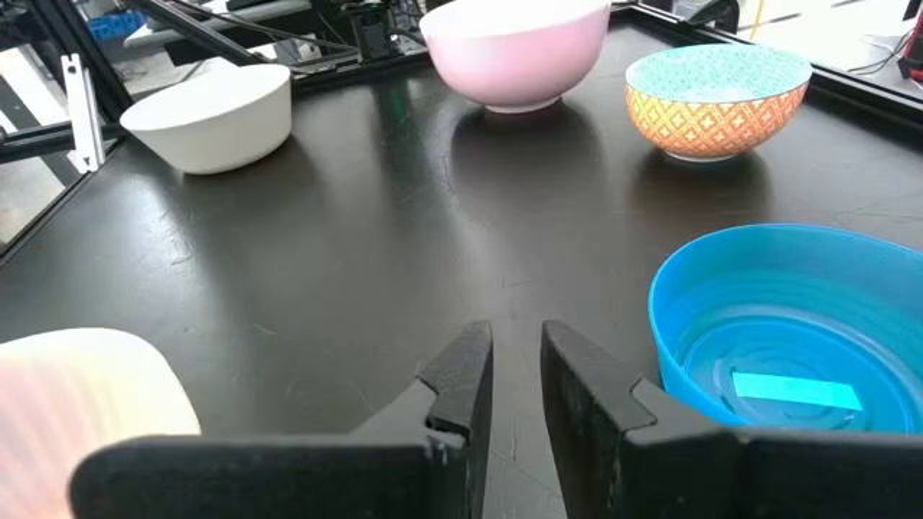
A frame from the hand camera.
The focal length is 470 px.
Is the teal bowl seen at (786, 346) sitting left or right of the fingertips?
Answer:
right
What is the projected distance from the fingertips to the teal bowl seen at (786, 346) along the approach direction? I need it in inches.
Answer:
3.1 inches
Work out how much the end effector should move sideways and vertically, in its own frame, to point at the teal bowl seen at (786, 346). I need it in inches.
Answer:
right: 5.0 inches; down: 1.9 inches
